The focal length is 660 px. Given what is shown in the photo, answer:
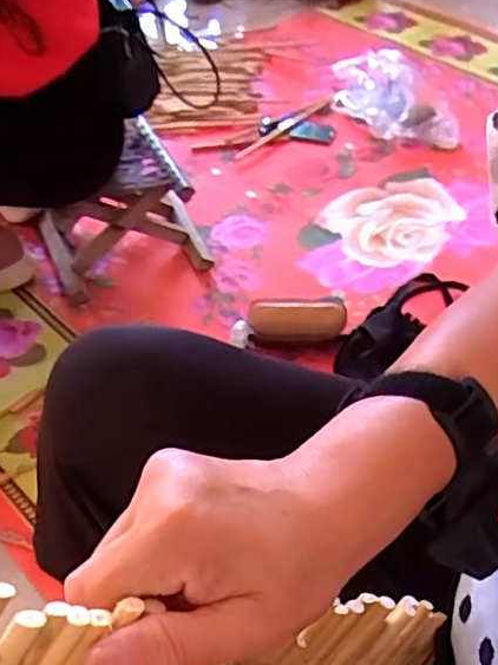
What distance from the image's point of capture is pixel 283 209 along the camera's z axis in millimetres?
1322

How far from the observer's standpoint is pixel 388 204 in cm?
134.9

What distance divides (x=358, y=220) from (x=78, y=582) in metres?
1.152

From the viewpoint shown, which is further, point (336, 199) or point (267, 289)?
point (336, 199)

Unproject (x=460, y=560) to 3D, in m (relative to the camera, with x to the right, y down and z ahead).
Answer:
(0.102, 0.110, 0.296)

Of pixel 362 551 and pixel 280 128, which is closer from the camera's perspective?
pixel 362 551

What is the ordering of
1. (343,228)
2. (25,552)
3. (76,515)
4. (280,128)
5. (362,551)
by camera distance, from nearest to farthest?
(362,551) < (76,515) < (25,552) < (343,228) < (280,128)

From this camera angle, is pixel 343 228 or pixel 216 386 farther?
pixel 343 228

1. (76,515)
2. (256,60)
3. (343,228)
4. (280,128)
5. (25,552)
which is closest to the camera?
(76,515)

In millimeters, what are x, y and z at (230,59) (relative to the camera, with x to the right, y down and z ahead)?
(-37, -610, 1713)

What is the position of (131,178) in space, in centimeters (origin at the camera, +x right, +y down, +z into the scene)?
(-18.4, -22.7, 113.2)

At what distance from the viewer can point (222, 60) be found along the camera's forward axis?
66.31 inches

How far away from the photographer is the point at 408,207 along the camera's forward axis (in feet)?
4.404

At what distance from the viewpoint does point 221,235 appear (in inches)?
49.70

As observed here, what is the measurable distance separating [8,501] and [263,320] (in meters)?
0.449

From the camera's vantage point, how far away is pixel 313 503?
0.789 ft

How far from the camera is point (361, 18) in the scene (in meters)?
1.961

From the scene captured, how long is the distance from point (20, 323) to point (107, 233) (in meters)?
0.210

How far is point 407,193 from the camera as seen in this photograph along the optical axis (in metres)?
1.379

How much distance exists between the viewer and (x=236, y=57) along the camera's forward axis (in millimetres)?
1731

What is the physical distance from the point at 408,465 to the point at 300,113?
1369 millimetres

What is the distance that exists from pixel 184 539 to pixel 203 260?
0.993 m

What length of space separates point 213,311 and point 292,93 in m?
0.711
